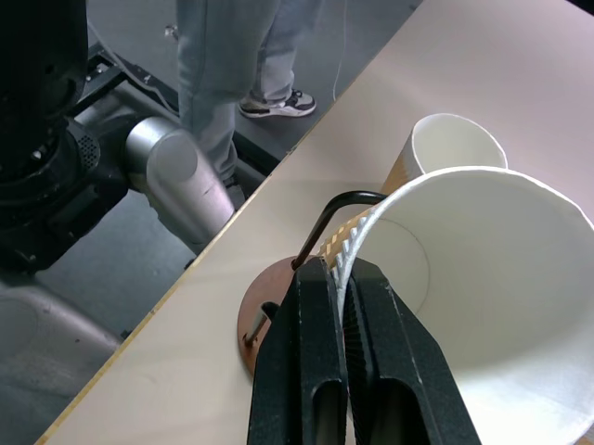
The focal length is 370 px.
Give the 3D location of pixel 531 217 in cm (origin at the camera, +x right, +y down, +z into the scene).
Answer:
(6.4, -0.1, 9.6)

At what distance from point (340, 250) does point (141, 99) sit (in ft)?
4.035

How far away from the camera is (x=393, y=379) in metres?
0.059

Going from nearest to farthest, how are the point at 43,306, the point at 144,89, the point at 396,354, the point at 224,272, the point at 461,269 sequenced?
the point at 396,354 → the point at 461,269 → the point at 224,272 → the point at 43,306 → the point at 144,89

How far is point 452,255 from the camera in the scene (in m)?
0.134

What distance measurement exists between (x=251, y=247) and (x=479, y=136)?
0.608 feet

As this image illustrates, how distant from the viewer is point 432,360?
0.062 metres

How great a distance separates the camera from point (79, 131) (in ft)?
1.137

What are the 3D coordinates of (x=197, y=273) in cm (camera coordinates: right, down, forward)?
(-6.9, 3.7, 26.6)

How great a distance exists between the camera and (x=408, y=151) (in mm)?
244

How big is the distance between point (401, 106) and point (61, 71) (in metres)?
0.297

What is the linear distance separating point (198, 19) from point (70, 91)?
0.561 m

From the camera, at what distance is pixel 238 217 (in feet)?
0.952

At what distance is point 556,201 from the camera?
8.8cm

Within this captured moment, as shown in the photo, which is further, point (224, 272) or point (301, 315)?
point (224, 272)

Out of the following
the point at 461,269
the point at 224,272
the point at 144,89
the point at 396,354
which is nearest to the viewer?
the point at 396,354

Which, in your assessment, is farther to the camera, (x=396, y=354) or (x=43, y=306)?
(x=43, y=306)

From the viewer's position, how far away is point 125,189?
16.48 inches

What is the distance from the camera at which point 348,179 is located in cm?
32.3

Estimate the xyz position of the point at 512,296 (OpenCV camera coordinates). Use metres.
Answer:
(0.070, 0.023, 0.115)

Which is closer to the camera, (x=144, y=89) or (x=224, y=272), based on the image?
(x=224, y=272)

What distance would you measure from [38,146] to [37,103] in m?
0.057

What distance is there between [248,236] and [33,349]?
0.852ft
